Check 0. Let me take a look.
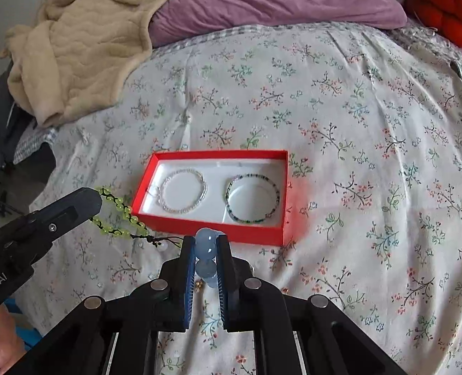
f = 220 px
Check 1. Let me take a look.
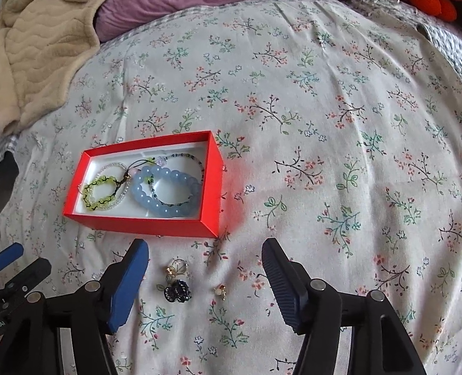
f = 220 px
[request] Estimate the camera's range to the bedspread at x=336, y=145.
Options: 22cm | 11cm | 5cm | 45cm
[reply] 22cm
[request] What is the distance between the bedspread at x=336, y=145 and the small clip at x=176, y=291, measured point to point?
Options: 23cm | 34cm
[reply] 23cm
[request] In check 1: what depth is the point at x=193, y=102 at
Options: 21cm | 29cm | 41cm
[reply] 29cm
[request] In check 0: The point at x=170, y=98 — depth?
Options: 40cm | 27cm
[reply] 40cm
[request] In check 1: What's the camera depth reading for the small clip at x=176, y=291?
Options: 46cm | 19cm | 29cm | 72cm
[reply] 19cm
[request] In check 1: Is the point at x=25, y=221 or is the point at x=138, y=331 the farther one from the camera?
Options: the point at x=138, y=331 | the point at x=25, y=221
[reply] the point at x=25, y=221
